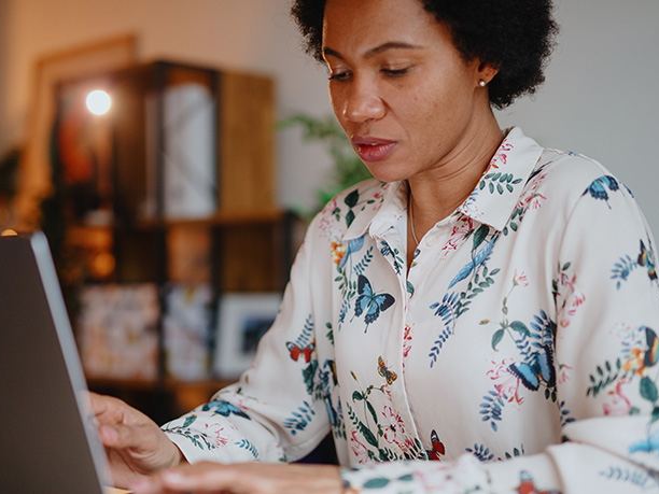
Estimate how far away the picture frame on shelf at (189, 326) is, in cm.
270.3
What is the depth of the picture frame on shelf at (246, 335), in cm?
261.1
